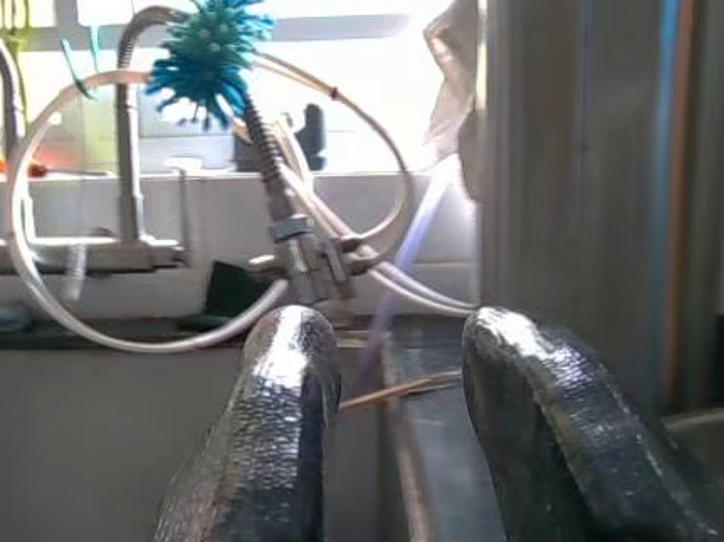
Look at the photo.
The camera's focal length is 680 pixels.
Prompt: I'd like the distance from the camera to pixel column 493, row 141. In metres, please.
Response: ~0.34 m

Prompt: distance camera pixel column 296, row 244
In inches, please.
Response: ~16 in

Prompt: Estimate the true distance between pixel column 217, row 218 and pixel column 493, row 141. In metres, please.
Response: ~0.30 m

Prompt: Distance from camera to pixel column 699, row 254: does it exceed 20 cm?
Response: yes

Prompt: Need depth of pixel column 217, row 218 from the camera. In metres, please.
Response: ~0.57 m

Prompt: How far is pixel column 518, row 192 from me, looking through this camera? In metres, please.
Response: ~0.33 m

